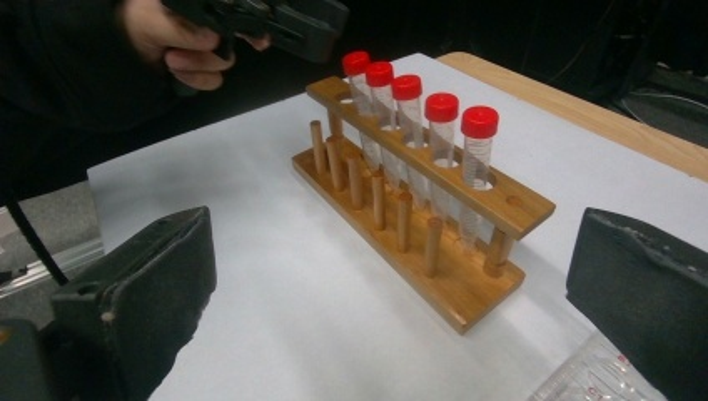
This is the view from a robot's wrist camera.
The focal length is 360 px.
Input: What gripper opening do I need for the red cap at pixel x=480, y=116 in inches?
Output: 0.8 in.
